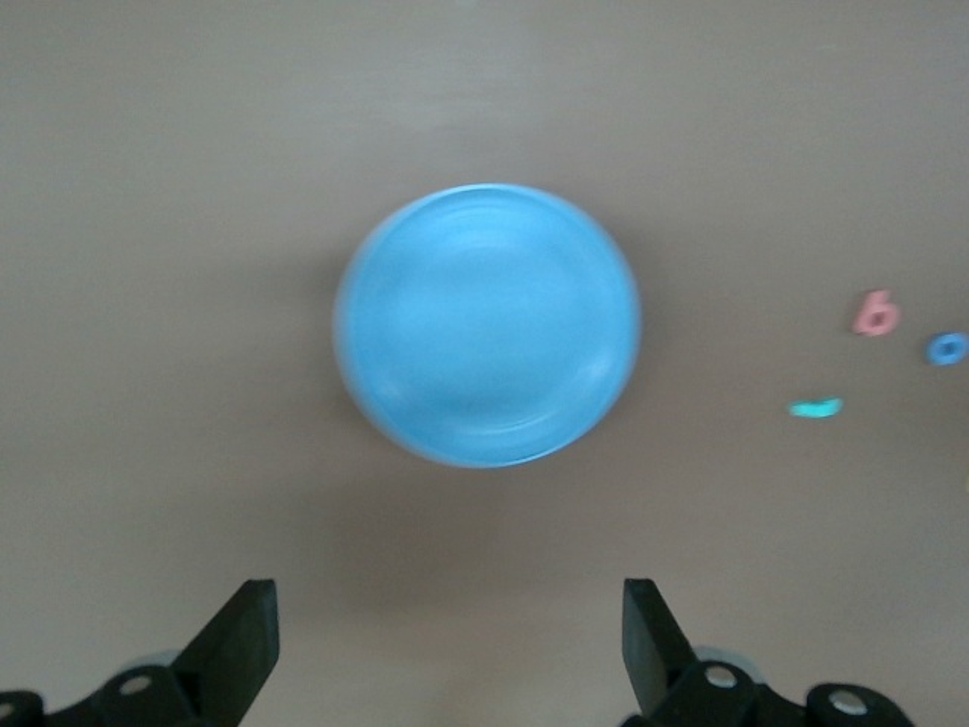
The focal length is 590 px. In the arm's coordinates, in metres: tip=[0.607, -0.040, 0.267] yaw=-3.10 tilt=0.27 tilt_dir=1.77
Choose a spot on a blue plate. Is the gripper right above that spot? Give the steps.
Blue plate: at (486, 336)
Going straight down, the gripper lands at: (457, 329)
Gap right in the image ≈ 0.020 m
Gap up in the image ≈ -0.006 m
Image right, in the arm's axes = (cos(yaw), sin(yaw)) = (cos(-3.10), sin(-3.10)) = (-0.999, -0.042)
Image up, in the arm's axes = (-sin(yaw), cos(yaw)) = (0.042, -0.999)
Move = gap right · image right + gap up · image up = 0.020 · (-0.999, -0.042) + (-0.006) · (0.042, -0.999) = (-0.020, 0.005) m
New position = tip + move = (0.607, -0.040) + (-0.020, 0.005) = (0.587, -0.035) m
Length of the move = √((-0.020)² + 0.005²) = 0.021 m
Lined up (within 0.02 m)? 0.021 ≥ 0.02, so no
